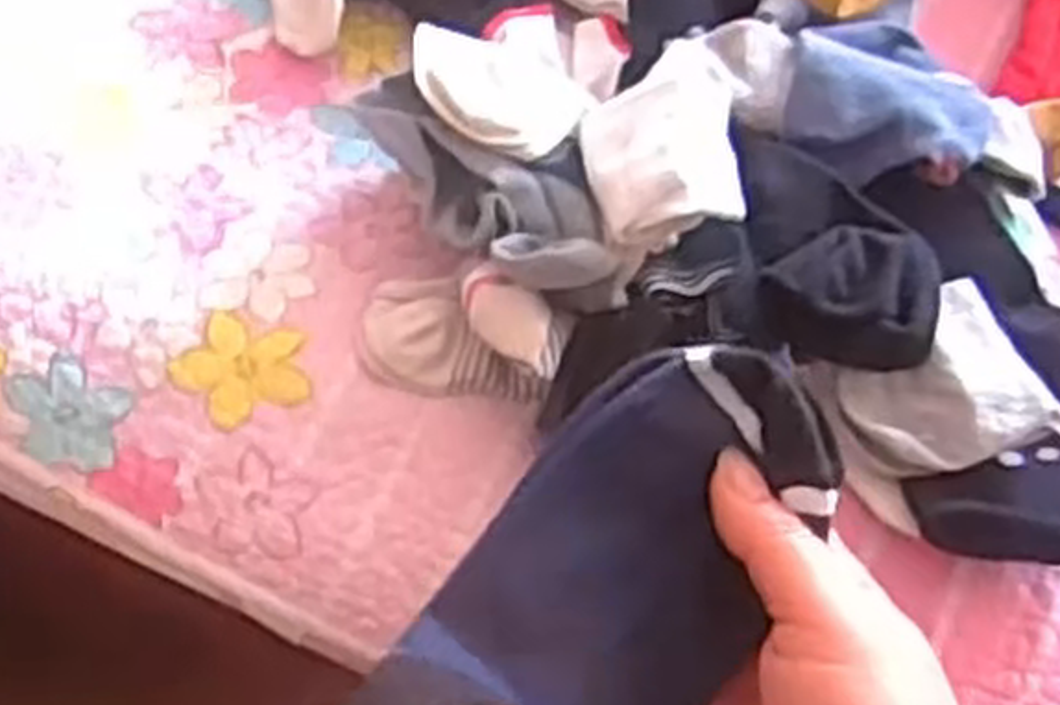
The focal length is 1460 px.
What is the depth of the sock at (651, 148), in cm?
64.7
